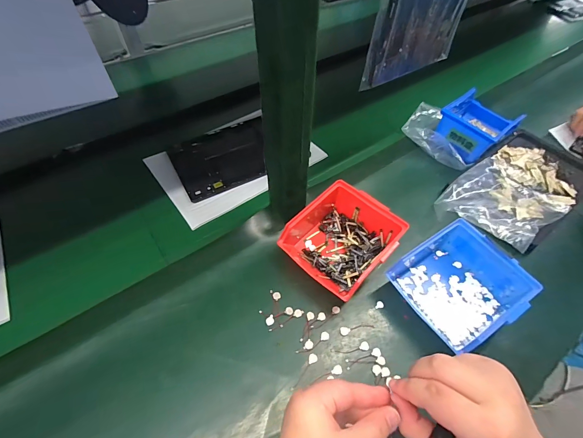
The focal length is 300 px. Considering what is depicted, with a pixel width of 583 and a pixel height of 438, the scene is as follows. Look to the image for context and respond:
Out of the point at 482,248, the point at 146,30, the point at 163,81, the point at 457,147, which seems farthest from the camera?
the point at 163,81

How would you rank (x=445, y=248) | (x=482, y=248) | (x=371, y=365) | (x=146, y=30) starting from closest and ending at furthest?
(x=371, y=365), (x=482, y=248), (x=445, y=248), (x=146, y=30)

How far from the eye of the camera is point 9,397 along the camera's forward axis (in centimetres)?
34.4

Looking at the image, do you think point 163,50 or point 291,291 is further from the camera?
point 163,50

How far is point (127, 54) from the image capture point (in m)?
0.761

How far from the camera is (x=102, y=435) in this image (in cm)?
34.8

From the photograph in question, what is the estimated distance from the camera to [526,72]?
2.576 feet

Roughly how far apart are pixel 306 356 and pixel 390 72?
1.288 feet

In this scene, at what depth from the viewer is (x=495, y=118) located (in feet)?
1.951

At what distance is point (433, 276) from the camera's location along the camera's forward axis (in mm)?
424

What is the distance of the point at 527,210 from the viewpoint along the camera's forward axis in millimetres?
480

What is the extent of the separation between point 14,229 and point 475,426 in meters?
0.620

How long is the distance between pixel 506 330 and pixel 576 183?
0.321 metres

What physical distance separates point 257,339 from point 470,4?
128.0 centimetres

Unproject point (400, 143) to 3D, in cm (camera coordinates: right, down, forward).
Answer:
(20.4, -14.1, 56.6)

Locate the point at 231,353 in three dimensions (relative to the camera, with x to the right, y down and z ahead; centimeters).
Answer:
(-7.4, 16.6, 37.4)

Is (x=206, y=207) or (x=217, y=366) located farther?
(x=206, y=207)

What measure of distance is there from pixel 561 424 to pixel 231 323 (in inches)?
43.30

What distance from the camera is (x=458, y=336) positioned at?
1.233ft

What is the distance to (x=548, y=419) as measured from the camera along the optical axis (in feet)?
2.960

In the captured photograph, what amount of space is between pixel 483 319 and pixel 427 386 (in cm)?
23.0

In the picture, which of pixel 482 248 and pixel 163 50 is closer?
pixel 482 248

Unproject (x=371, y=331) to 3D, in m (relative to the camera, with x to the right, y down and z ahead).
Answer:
(0.101, 0.141, 0.382)
